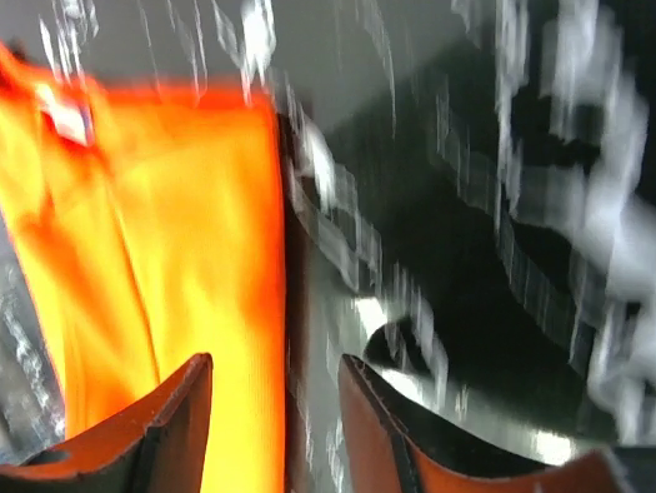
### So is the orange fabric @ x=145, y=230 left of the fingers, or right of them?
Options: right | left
left

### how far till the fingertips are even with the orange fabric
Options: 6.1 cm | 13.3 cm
6.1 cm

